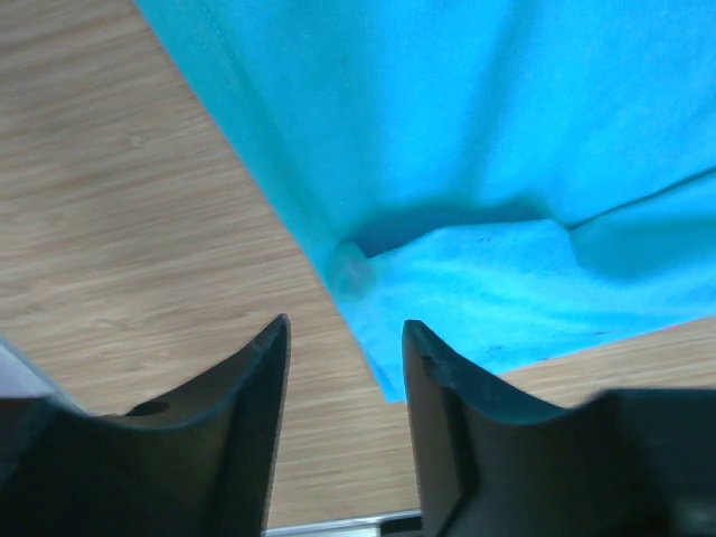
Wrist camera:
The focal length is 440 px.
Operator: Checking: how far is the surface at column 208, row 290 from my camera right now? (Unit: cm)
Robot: Approximately 19.9cm
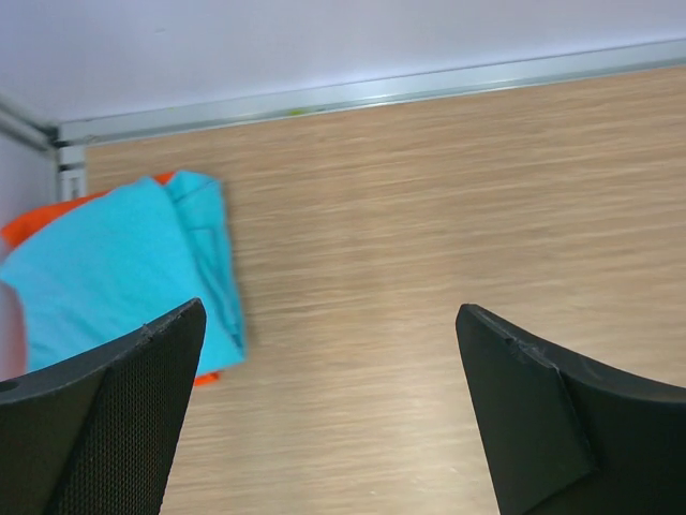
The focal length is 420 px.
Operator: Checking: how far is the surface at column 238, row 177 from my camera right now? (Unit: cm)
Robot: Approximately 46.3cm
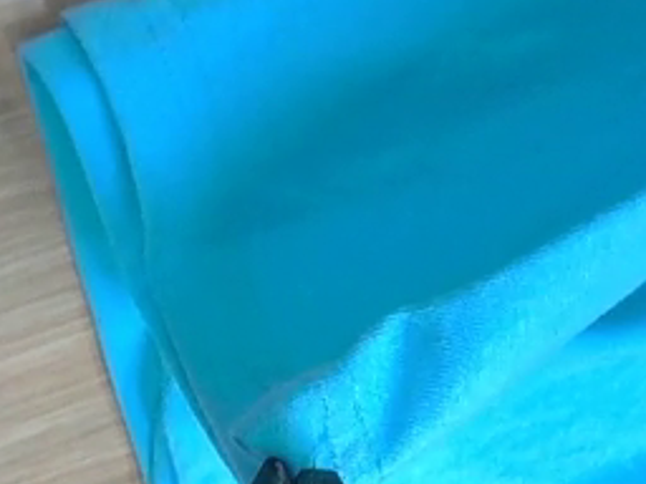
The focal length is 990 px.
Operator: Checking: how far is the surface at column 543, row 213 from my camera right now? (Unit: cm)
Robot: Approximately 21.5cm
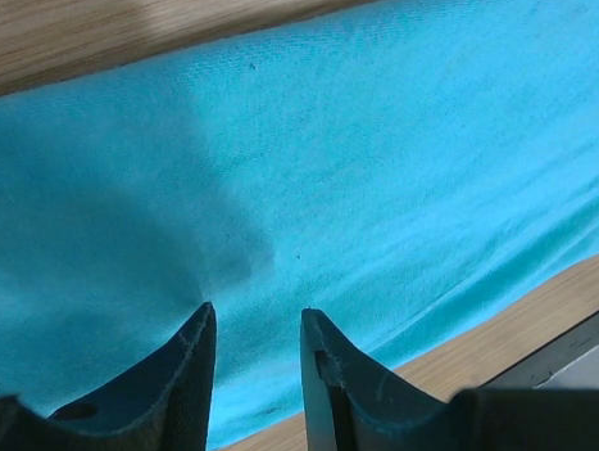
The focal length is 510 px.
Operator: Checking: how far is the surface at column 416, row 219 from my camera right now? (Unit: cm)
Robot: Approximately 18.2cm
